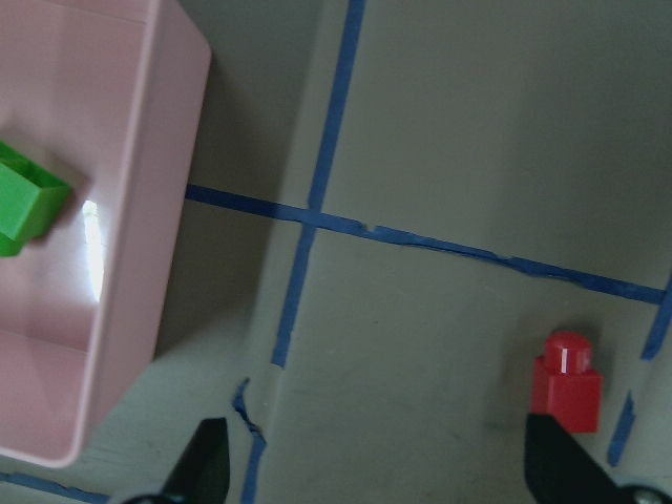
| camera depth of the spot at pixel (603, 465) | 33.4 cm |
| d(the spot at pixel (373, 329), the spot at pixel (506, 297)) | 8.9 cm |
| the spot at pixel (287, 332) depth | 32.9 cm |
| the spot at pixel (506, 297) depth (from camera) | 31.6 cm |
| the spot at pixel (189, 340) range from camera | 33.4 cm |
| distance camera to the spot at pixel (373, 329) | 32.5 cm |
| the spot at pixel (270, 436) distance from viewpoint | 34.3 cm |
